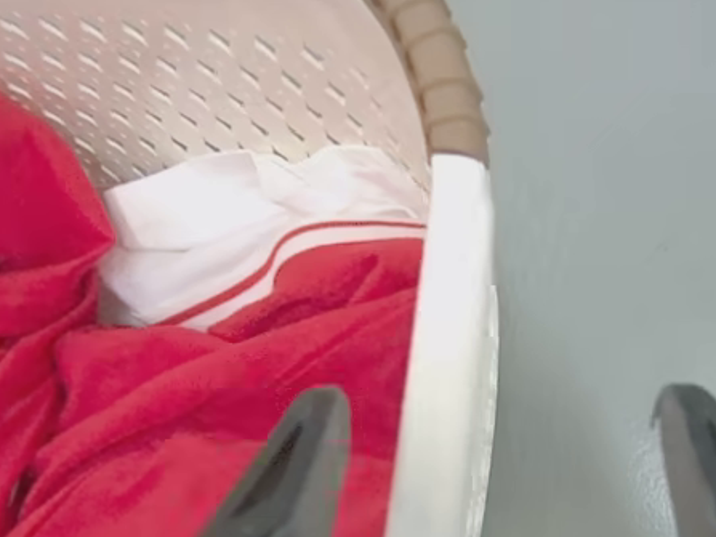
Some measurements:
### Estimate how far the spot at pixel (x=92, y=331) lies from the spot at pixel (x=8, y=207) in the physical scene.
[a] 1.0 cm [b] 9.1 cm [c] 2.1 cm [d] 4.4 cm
d

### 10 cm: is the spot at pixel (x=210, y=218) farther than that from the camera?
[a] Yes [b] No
a

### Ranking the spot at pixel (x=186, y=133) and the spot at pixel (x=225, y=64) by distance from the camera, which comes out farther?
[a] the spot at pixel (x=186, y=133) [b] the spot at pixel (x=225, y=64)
a

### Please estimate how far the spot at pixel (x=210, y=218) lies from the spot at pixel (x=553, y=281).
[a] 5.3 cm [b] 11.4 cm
b

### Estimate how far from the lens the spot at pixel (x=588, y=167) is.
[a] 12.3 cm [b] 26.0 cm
b

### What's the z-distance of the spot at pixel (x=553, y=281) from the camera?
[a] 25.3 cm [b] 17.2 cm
a

